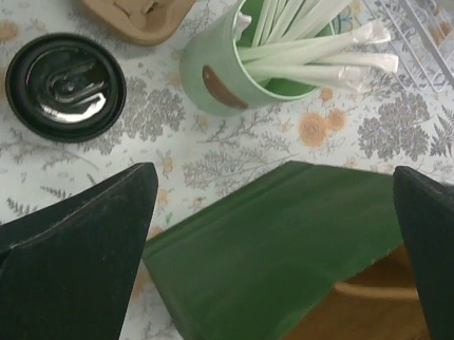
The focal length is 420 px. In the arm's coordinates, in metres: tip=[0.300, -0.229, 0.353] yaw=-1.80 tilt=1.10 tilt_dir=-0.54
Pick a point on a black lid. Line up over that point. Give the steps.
Black lid: at (67, 88)
Spot straight below the gripper: (113, 178)
Error right in the picture ≈ -0.056 m
Error up in the picture ≈ 0.069 m
Picture right, in the arm's axes = (cos(yaw), sin(yaw)) = (cos(-1.80), sin(-1.80)) = (-0.227, -0.974)
Picture up, in the arm's axes = (-sin(yaw), cos(yaw)) = (0.974, -0.227)
Move = error right × picture right + error up × picture up = -0.056 × (-0.227, -0.974) + 0.069 × (0.974, -0.227) = (0.080, 0.039) m
Target = tip + move = (0.300, -0.229) + (0.080, 0.039) = (0.380, -0.190) m
Length of the move = √(0.080² + 0.039²) = 0.089 m
Lined up to begin with (within 0.02 m)? 0.089 ≥ 0.02, so no
